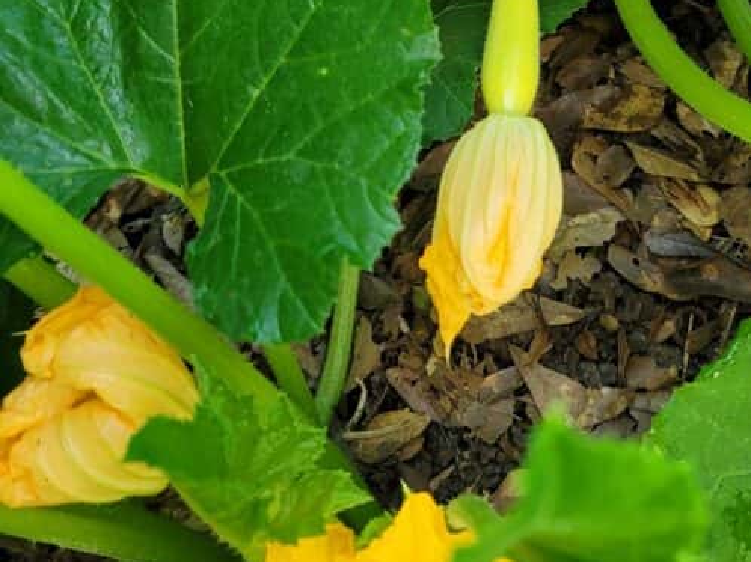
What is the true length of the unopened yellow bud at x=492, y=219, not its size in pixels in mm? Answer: 93
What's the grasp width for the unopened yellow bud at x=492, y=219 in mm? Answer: 46
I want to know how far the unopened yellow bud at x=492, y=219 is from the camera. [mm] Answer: 829
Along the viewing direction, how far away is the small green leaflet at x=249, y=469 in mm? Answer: 767
